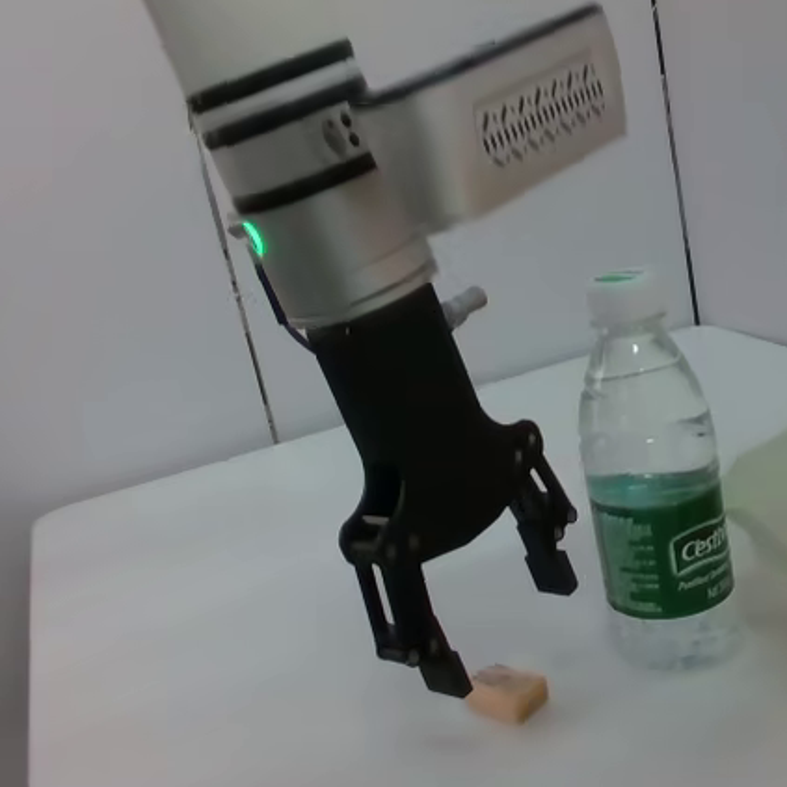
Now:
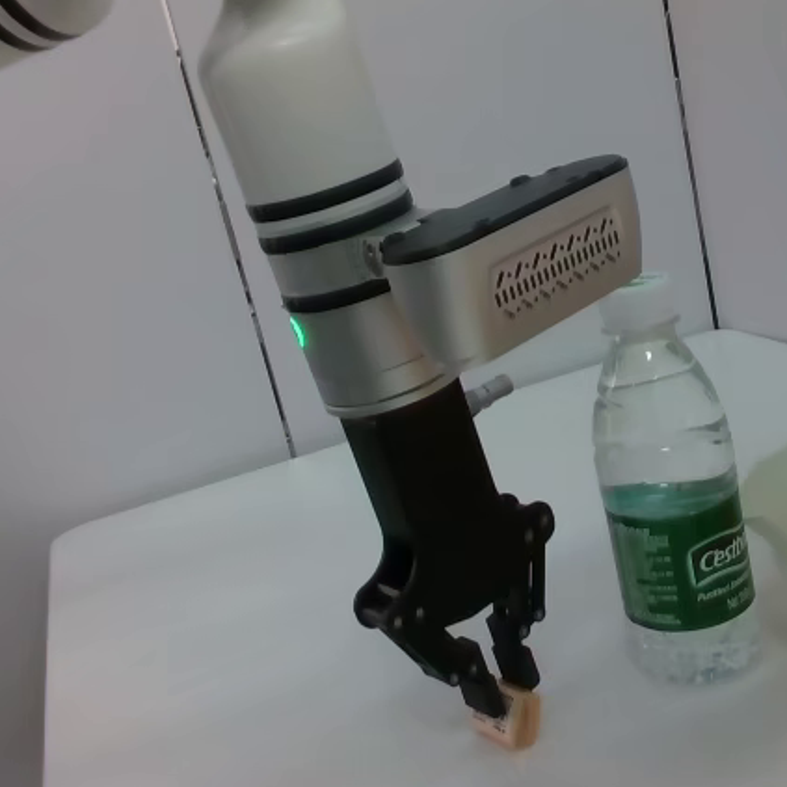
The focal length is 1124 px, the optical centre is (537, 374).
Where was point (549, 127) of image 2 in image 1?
hidden
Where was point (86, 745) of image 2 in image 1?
[71, 723]
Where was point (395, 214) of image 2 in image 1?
moved
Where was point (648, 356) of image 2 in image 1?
[635, 349]
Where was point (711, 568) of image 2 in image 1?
[692, 557]
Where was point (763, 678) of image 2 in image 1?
[741, 665]
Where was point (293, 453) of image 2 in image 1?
[275, 439]
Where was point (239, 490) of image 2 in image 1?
[222, 475]
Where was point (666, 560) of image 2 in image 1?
[649, 549]
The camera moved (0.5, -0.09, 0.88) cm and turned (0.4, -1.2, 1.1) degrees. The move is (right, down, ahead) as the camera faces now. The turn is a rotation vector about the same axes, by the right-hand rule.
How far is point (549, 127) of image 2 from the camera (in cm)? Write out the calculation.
In image 1: hidden, so can't triangulate
Estimated depth: about 95.7 cm
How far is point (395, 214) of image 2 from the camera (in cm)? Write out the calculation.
In image 1: it moved, so can't triangulate
Estimated depth: about 38.5 cm
